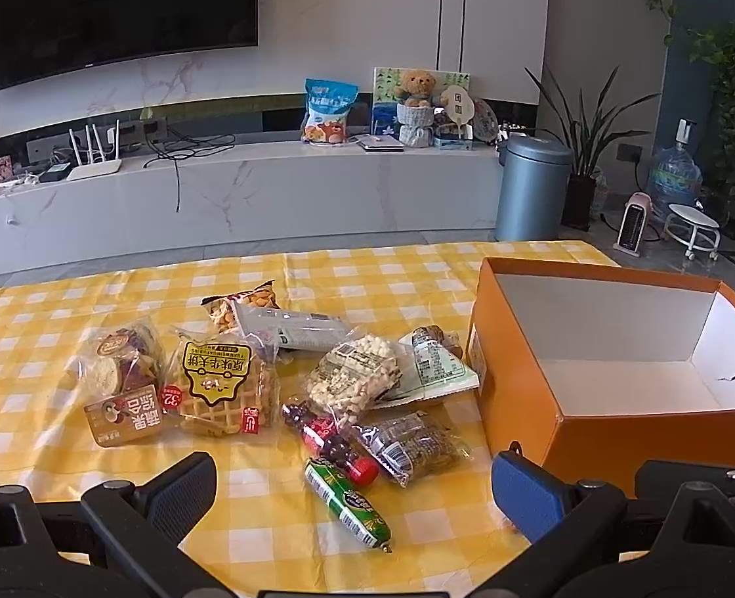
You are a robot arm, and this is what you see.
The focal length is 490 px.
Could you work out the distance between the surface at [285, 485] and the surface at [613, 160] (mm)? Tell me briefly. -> Around 2334 mm, point to point.
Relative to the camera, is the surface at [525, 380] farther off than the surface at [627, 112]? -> No.
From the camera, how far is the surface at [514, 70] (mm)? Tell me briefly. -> It's roughly 1807 mm from the lens.
